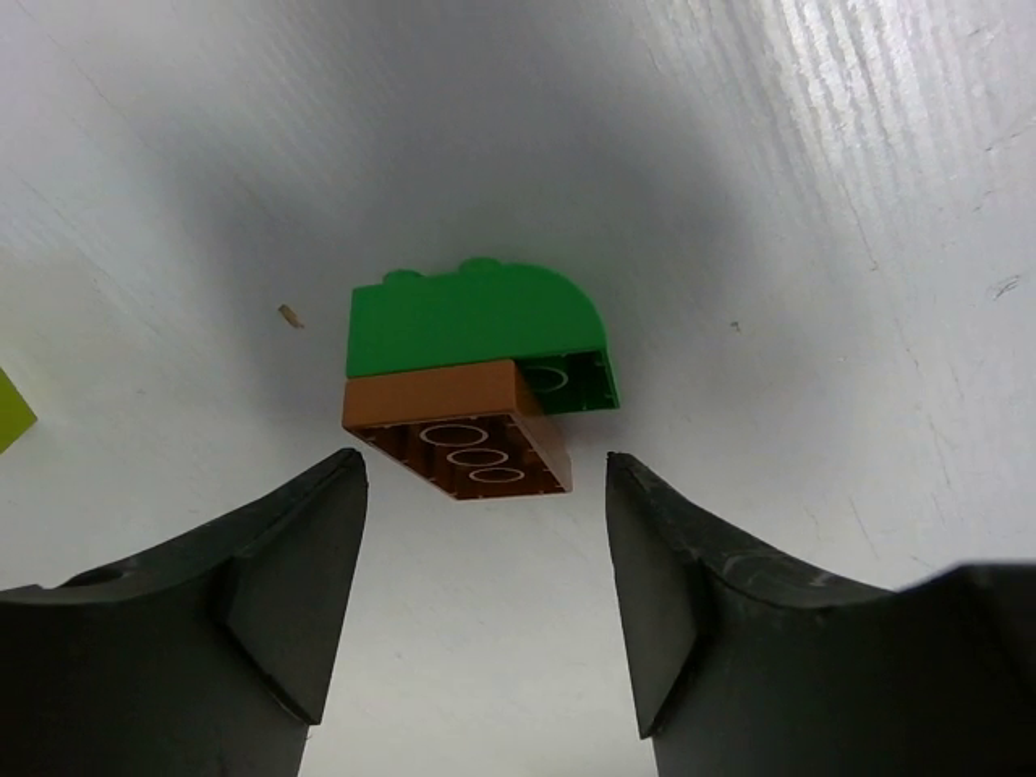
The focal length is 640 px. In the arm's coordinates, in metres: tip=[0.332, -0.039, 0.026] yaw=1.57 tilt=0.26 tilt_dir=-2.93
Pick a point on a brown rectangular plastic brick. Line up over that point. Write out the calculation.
Brown rectangular plastic brick: at (470, 428)
Where the gripper would land: (483, 465)
Error right in the image: about 0.000 m
Error up in the image: about 0.028 m
Image right, in the arm's axes = (cos(yaw), sin(yaw)) = (cos(1.57), sin(1.57)) = (0.001, 1.000)
Image up, in the arm's axes = (-sin(yaw), cos(yaw)) = (-1.000, 0.001)
Move = error right * image right + error up * image up = 0.000 * (0.001, 1.000) + 0.028 * (-1.000, 0.001) = (-0.028, 0.000) m
Target = tip + move = (0.332, -0.039) + (-0.028, 0.000) = (0.304, -0.039) m
Distance to move = sqrt((-0.028)^2 + 0.000^2) = 0.028 m
Lined up to begin with (within 0.02 m)? 0.028 >= 0.02, so no
